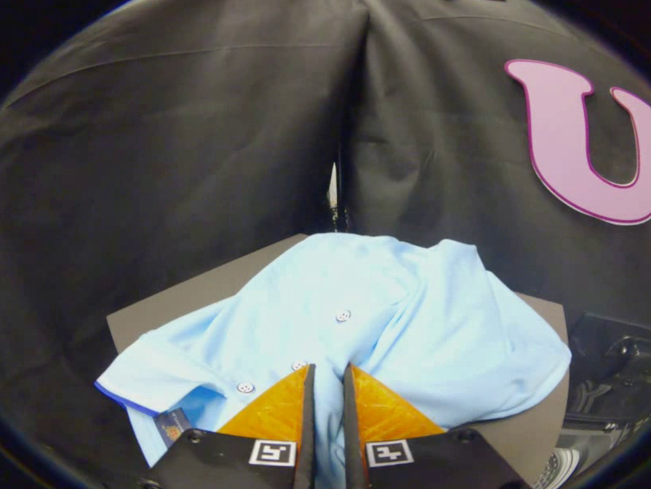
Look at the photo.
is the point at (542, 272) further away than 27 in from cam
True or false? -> false
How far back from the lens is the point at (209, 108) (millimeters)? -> I'd say 380 mm.
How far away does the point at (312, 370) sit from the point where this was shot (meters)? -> Depth: 0.124 m.
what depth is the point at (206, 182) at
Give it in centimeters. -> Roughly 42.9 cm from the viewpoint.
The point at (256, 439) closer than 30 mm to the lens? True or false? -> false
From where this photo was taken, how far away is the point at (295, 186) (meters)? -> That's 0.533 m.
